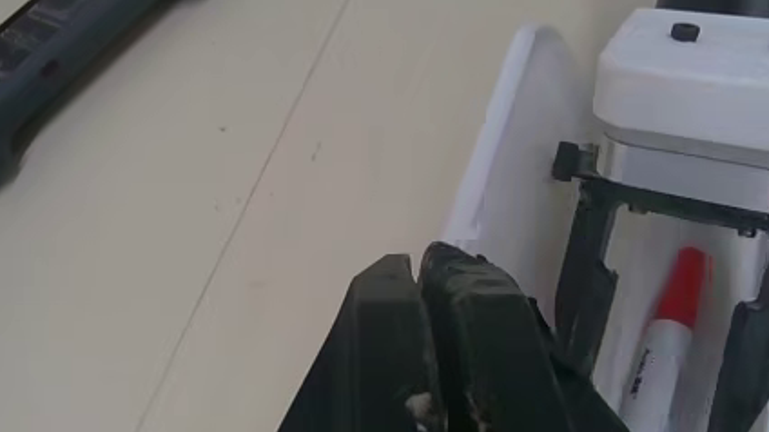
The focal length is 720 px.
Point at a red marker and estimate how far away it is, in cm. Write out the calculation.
Position in the image: (644, 409)
Edges: (639, 350), (683, 361)
Apparent size = sqrt((683 - 639)^2 + (361 - 350)^2) = 45 px
Real size: about 1.4 cm
Depth = focal length * real size / apparent size = 720 * 1.4 / 45 = 22.4 cm
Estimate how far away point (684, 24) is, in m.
0.17
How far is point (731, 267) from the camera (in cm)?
25.4
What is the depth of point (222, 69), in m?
0.41
